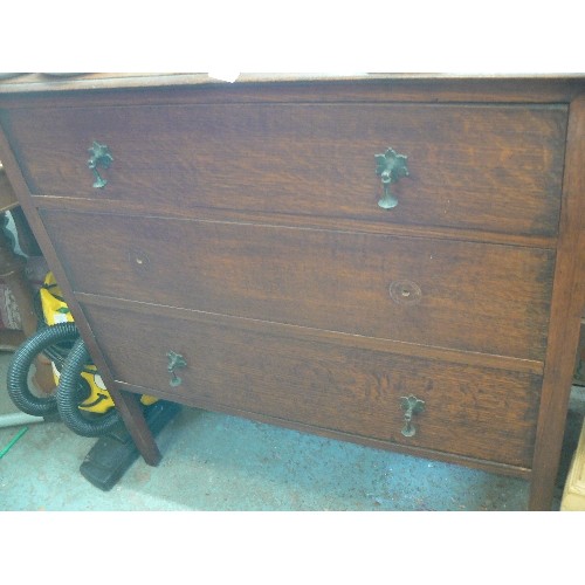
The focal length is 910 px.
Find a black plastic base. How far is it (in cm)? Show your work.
Position in the image: (122, 448)
Edges: (88, 480), (173, 403)
Span in pixels = sqrt((173 - 88)**2 + (480 - 403)**2) = 115 px
True span ~ 25.1 cm
Depth = focal length * true span / span in pixels = 910 * 25.1 / 115 = 198.6 cm
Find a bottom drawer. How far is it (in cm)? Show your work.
Position in the image: (318, 382)
Edges: (97, 336), (532, 424)
Span in pixels = sqrt((532 - 97)**2 + (424 - 336)**2) = 444 px
True span ~ 77.2 cm
Depth = focal length * true span / span in pixels = 910 * 77.2 / 444 = 158.2 cm
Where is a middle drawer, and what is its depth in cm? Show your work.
Position in the image: (318, 280)
Edges: (55, 245), (546, 308)
Span in pixels = sqrt((546 - 55)**2 + (308 - 245)**2) = 495 px
True span ~ 78.7 cm
Depth = focal length * true span / span in pixels = 910 * 78.7 / 495 = 144.7 cm
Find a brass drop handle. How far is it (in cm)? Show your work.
Position in the image: (390, 174)
Edges: (386, 208), (392, 149)
Span in pixels = sqrt((392 - 386)**2 + (208 - 149)**2) = 59 px
True span ~ 8.5 cm
Depth = focal length * true span / span in pixels = 910 * 8.5 / 59 = 131.1 cm
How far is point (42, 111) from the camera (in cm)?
146.9
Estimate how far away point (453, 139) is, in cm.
126.6
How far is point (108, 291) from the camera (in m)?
1.653
